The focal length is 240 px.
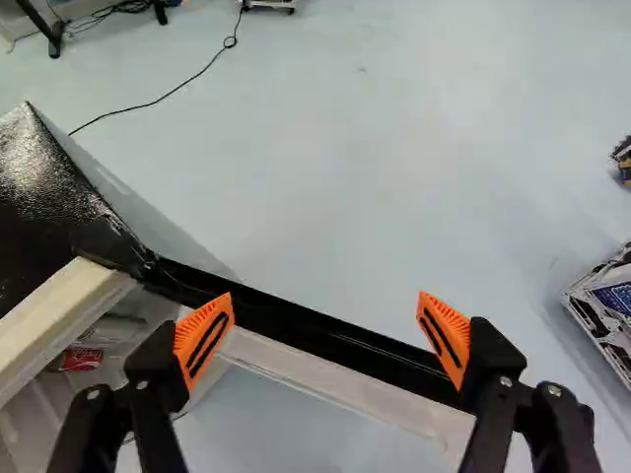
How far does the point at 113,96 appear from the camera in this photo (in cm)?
157.7

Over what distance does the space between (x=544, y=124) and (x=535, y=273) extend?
3.535ft

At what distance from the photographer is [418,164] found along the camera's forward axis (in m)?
1.35

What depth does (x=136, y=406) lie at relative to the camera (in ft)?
0.31

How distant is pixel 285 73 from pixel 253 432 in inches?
81.72

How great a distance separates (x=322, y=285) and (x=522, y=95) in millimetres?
1907

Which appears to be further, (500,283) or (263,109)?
(263,109)

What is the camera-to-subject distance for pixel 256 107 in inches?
60.24

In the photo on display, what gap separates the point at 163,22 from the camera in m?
1.94

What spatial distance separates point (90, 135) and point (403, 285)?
6.719 ft

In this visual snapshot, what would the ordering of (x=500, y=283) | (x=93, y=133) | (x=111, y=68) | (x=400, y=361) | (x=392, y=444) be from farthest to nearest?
(x=111, y=68) > (x=93, y=133) > (x=500, y=283) > (x=392, y=444) > (x=400, y=361)

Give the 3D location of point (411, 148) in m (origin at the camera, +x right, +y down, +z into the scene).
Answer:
(0.516, -0.580, 1.396)

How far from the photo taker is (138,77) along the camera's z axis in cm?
165.8

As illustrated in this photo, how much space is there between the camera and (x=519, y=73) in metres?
1.69

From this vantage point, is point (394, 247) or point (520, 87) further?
point (520, 87)

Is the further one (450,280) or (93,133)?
(93,133)

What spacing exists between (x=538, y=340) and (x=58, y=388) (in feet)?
5.24

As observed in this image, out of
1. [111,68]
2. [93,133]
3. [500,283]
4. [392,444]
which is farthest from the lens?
[111,68]

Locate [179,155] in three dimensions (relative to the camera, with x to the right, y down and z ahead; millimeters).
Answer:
(-842, -530, 1368)

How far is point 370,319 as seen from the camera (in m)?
1.01

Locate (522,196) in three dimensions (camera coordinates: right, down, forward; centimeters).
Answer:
(107.4, -27.0, 126.9)

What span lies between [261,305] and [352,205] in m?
1.05

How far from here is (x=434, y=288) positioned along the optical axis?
1.07 m
